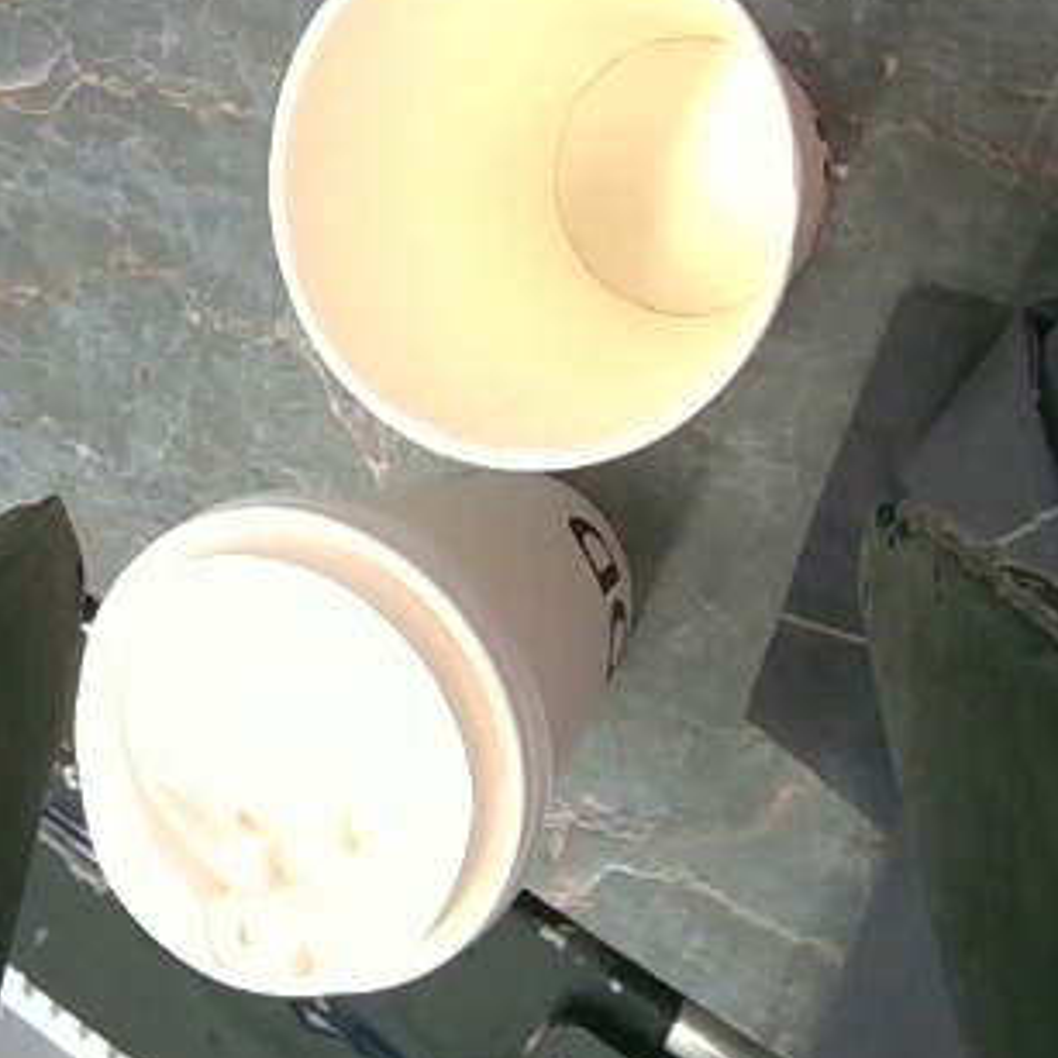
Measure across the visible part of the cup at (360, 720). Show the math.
Physical size ≈ 8.4 cm
Endpoints: (336, 502), (390, 985)
Size in pixels = sqrt((390 - 336)^2 + (985 - 502)^2) = 486 px
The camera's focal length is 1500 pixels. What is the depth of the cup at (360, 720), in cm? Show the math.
Depth = focal length * physical size / size in pixels = 1500 * 8.4 / 486 = 25.9 cm
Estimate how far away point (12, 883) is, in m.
0.127
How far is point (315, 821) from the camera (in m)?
0.256
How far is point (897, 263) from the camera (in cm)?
32.0
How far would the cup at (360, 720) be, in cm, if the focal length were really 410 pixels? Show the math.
Depth = focal length * physical size / size in pixels = 410 * 8.4 / 486 = 7.1 cm
